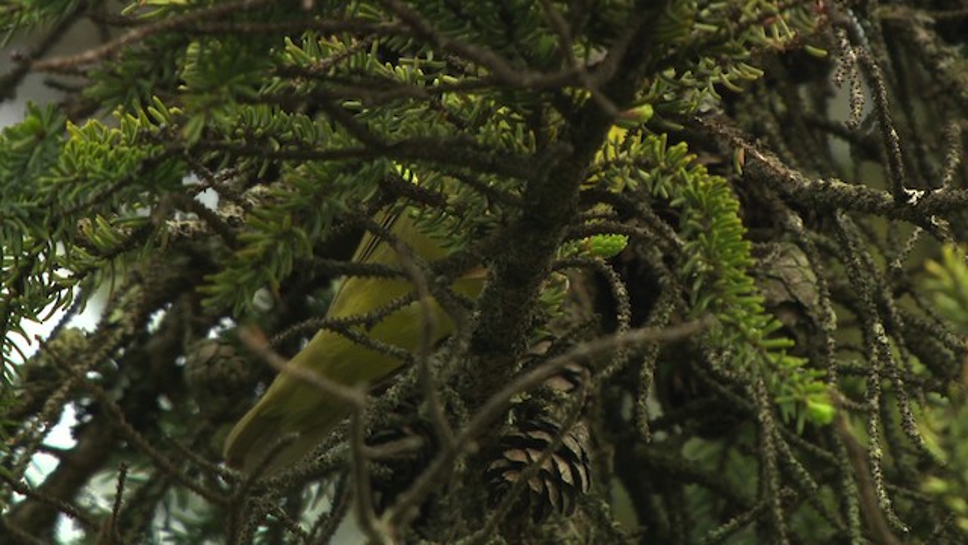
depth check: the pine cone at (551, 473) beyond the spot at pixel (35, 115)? yes
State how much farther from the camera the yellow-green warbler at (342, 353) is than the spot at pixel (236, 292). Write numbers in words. two hundred eleven millimetres
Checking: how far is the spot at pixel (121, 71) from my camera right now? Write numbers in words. three hundred thirty-two millimetres
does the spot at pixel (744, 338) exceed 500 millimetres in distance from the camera no
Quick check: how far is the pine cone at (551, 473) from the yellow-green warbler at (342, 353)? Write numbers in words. one hundred twenty-eight millimetres
